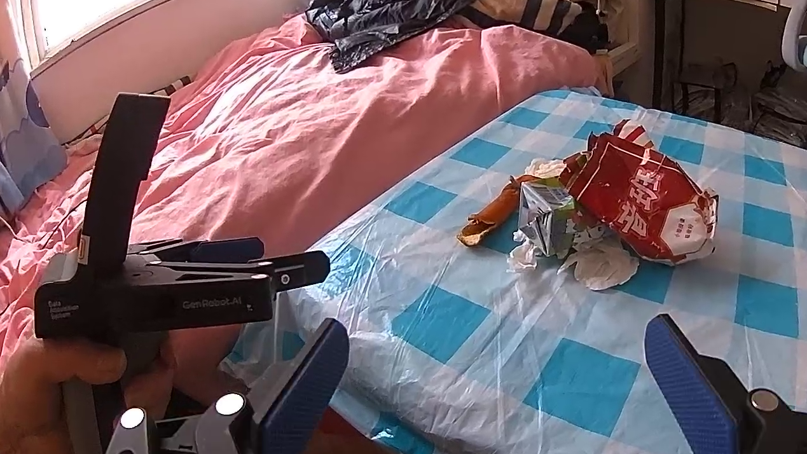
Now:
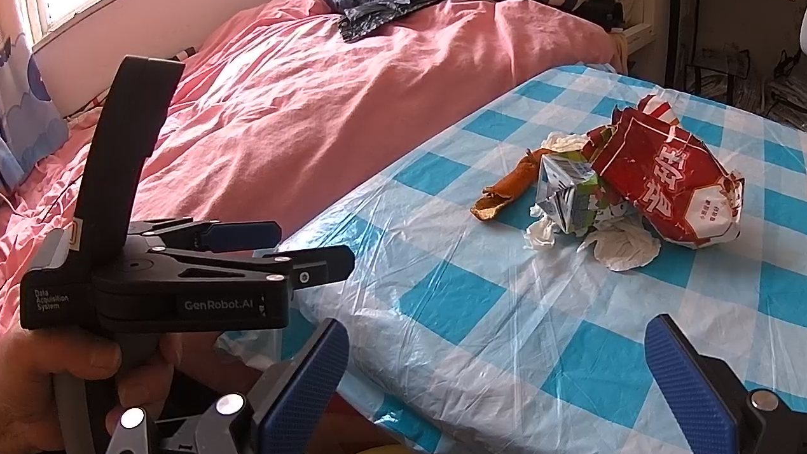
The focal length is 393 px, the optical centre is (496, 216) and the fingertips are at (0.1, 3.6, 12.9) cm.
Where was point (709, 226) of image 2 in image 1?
[684, 243]
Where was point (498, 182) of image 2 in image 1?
[482, 209]
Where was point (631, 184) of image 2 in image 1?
[606, 207]
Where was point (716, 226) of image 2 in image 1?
[691, 243]
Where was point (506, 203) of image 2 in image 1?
[490, 229]
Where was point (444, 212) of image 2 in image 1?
[432, 239]
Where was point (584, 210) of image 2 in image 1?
[562, 233]
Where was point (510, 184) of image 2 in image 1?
[494, 211]
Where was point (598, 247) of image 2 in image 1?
[578, 268]
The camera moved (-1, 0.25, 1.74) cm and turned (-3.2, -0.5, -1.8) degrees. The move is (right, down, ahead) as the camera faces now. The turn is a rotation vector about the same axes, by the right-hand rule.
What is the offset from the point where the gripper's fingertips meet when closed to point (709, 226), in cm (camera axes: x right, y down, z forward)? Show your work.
Match in image 1: (684, 243)
Lens distortion: too large to triangulate
Estimated depth ~ 24.5 cm
Right of the camera ~ 14.9 cm
Down from the camera ~ 0.7 cm
From the fingertips = (right, down, depth) - fingertips = (14.9, 0.7, 24.5) - (0.1, 3.6, 12.9) = (14.8, -2.9, 11.6) cm
Is that point where the fingertips would close? no
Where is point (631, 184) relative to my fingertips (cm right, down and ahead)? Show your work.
Match in image 1: (606, 207)
Lens distortion: too large to triangulate
Estimated depth ~ 25.3 cm
Right of the camera ~ 9.1 cm
Down from the camera ~ -2.2 cm
From the fingertips = (right, down, depth) - fingertips = (9.1, -2.2, 25.3) - (0.1, 3.6, 12.9) = (9.0, -5.8, 12.4) cm
Is that point where the fingertips would close? no
